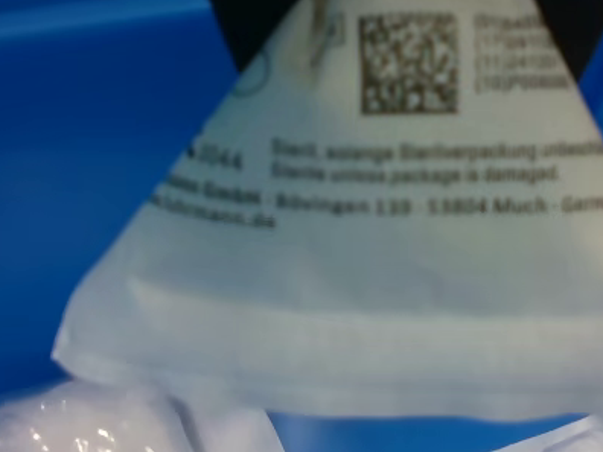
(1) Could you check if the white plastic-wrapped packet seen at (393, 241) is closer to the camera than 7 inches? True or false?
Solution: true
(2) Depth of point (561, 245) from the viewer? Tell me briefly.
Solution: 3.6 inches from the camera.
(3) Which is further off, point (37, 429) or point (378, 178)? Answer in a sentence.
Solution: Point (37, 429), it's more distant.
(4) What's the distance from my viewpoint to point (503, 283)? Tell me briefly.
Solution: Close to 3.6 inches.
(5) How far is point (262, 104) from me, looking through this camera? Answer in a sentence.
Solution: The camera is 3.7 inches from point (262, 104).
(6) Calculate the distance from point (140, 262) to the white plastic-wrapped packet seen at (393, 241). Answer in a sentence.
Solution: I'd say 1.0 inches.
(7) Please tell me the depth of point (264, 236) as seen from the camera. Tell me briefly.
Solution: 3.7 inches or so.
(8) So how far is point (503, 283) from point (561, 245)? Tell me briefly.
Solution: roughly 0.3 inches
